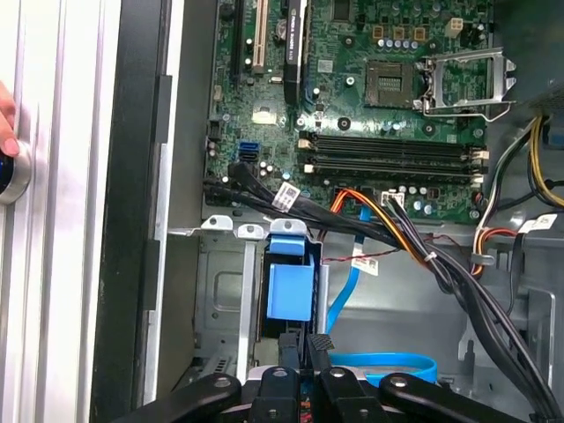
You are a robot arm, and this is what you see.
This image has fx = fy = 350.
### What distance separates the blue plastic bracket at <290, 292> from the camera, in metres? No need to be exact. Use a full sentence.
From the lens, the blue plastic bracket at <290, 292> is about 0.17 metres away.

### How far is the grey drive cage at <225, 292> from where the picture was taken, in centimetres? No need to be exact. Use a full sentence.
The distance from the camera to the grey drive cage at <225, 292> is 32 centimetres.

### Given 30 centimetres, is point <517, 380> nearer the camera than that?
yes

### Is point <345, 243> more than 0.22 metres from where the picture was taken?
yes

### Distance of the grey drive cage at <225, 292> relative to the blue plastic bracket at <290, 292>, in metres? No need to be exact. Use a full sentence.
The direct distance between the blue plastic bracket at <290, 292> and the grey drive cage at <225, 292> works out to 0.17 metres.

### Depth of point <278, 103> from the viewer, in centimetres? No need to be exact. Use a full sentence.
In this image, the depth of point <278, 103> is roughly 31 centimetres.

